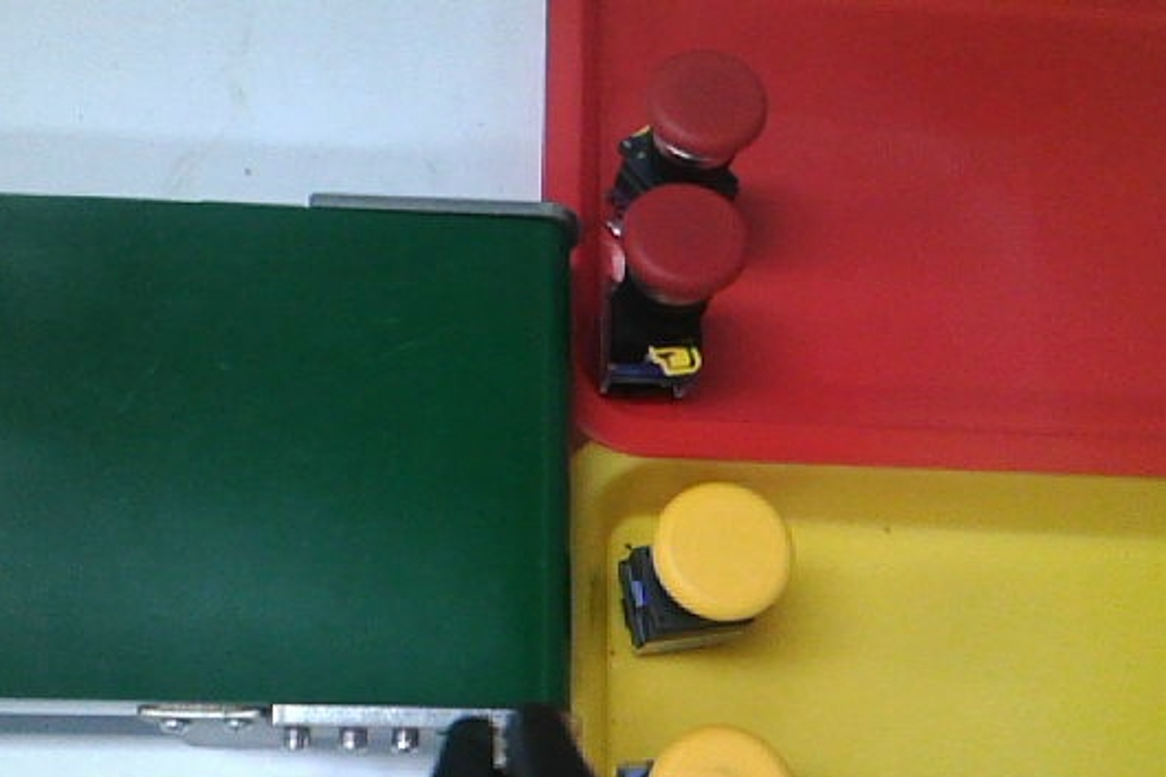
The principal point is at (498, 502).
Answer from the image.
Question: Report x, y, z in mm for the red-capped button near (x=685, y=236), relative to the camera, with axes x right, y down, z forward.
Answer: [55, -78, 318]

